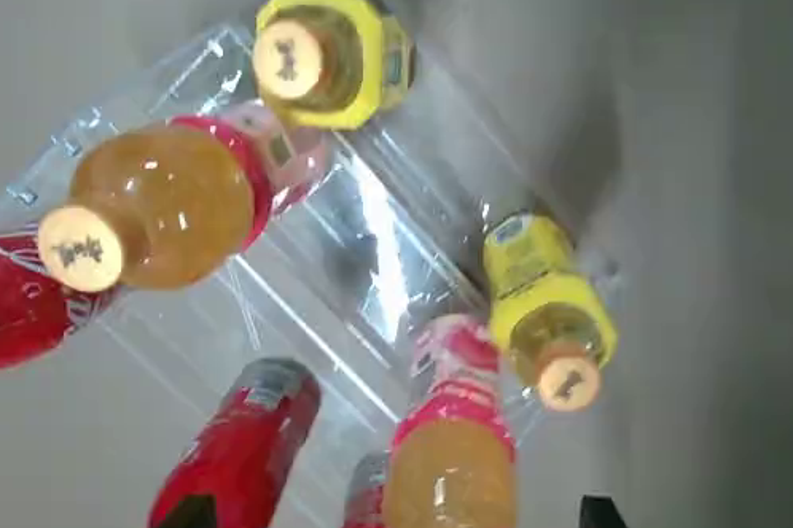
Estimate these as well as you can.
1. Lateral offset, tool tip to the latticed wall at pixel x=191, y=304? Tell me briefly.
No latticed wall in view, so I can't say.
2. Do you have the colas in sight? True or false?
true
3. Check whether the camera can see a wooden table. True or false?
false
